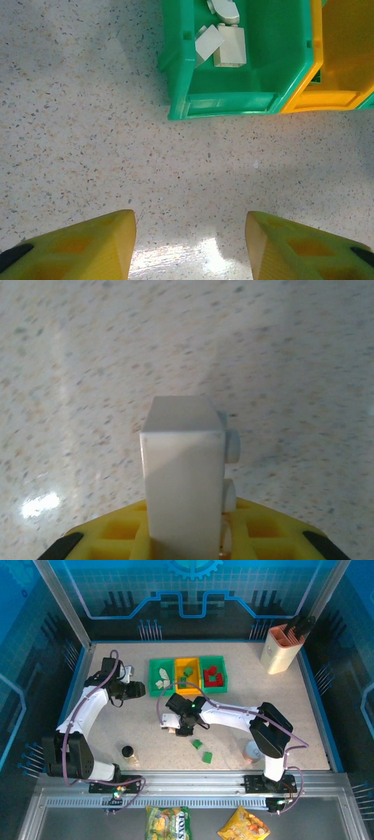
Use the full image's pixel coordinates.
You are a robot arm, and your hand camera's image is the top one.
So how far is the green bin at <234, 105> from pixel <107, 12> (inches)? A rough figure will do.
6 inches
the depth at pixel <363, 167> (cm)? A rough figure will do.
34 centimetres
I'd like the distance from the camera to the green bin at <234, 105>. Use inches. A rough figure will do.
9 inches
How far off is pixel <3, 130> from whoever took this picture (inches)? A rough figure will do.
7 inches
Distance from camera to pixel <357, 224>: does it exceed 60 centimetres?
no
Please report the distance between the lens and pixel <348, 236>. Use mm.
330 millimetres
